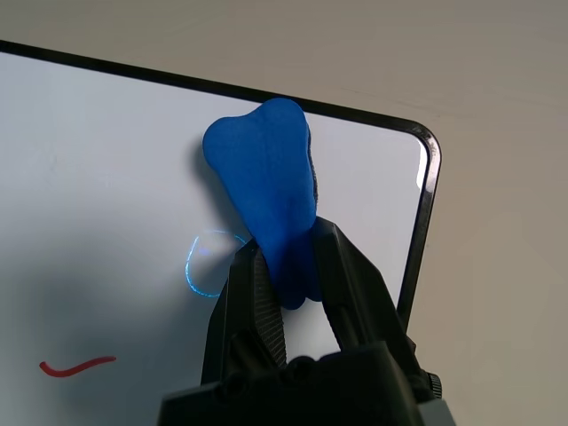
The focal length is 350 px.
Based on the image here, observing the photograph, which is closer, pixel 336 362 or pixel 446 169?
pixel 336 362

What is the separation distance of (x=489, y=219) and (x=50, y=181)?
223mm

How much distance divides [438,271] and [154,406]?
0.515 feet

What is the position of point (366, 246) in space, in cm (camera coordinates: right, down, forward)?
(4.3, 1.6, 17.1)

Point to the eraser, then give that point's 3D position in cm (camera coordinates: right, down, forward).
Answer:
[265, 191], at (-0.5, -0.8, 13.4)

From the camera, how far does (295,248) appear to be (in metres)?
0.13

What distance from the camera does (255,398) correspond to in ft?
0.22

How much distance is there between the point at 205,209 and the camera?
0.17m

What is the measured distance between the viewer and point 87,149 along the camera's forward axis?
174mm

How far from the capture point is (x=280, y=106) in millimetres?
134

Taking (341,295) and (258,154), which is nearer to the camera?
(341,295)

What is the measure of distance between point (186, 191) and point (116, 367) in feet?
0.31

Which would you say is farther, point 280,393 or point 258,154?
point 258,154

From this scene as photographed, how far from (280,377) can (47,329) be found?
15.7 cm

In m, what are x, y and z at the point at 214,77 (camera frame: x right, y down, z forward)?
(-0.033, -0.069, 0.178)

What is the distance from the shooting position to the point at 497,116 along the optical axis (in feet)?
0.59

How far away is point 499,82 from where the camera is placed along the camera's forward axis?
181 millimetres

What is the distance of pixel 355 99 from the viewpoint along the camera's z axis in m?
0.18
